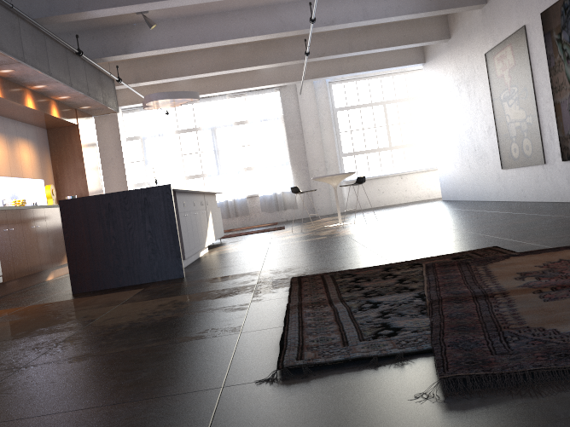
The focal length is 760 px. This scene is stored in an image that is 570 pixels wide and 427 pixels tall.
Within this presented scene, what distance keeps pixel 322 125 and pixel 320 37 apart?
18.9 ft

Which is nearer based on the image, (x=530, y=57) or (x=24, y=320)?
(x=24, y=320)

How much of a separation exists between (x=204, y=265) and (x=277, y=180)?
12419 mm

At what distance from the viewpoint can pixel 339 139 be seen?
21.7 m

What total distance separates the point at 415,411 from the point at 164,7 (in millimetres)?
9075

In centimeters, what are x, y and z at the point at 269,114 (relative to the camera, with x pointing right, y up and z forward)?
(-45, 281, 2141)

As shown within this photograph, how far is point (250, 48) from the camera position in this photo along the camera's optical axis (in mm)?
15779

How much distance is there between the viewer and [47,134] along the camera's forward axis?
13.2 meters

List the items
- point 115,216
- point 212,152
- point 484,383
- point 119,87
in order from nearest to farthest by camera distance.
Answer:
1. point 484,383
2. point 115,216
3. point 119,87
4. point 212,152

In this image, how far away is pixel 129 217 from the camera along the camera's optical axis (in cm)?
773

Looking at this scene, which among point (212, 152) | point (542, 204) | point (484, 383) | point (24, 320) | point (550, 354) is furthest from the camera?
point (212, 152)

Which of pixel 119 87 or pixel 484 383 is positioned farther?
pixel 119 87

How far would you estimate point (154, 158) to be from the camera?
2141 centimetres

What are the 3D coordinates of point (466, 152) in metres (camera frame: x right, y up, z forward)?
(3.86, 1.29, 15.93)

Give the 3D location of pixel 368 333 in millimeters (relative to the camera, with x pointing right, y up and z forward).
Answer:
(355, -511, 3217)

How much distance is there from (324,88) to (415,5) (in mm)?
8560

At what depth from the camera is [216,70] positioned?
51.8 ft

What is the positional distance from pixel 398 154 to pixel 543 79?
36.0 ft

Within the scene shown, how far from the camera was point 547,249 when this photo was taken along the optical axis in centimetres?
529

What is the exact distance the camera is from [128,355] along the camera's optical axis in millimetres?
3718

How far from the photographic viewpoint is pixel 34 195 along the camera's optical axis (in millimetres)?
12657

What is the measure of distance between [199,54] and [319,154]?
6.40 m

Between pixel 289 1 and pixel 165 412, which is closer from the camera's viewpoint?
pixel 165 412
